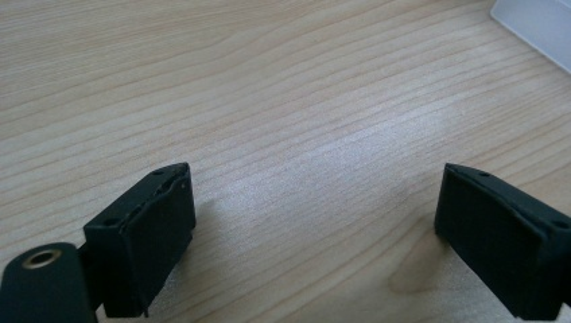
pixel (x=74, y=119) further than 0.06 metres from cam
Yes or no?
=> yes
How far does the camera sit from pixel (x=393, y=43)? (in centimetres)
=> 14.1
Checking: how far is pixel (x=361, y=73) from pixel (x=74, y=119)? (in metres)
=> 0.126
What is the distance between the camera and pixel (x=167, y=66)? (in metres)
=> 0.136
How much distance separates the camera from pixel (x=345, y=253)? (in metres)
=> 0.096
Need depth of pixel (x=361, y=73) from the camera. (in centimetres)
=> 13.3
